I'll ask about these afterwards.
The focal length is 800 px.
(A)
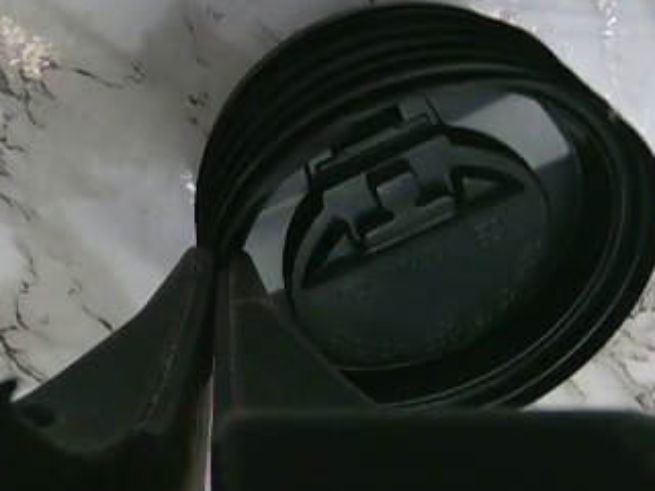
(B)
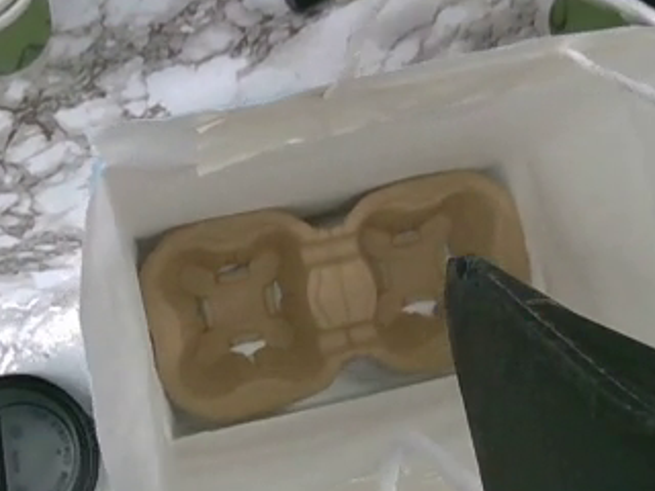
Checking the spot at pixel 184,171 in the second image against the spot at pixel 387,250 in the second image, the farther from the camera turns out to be the spot at pixel 387,250 in the second image.
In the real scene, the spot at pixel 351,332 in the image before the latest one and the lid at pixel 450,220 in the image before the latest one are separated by 3.4 cm, point to point.
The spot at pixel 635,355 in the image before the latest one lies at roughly 24.5 cm from the camera.
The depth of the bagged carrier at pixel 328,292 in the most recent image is 44.1 cm.
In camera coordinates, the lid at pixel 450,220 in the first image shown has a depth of 17.6 cm.
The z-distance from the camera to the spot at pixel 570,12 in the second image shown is 48.7 cm.
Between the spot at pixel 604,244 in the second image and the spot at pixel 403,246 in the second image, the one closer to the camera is the spot at pixel 604,244 in the second image.
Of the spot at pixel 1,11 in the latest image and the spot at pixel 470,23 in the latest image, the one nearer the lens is the spot at pixel 1,11 in the latest image.
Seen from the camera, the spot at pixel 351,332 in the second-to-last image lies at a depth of 18.5 cm.
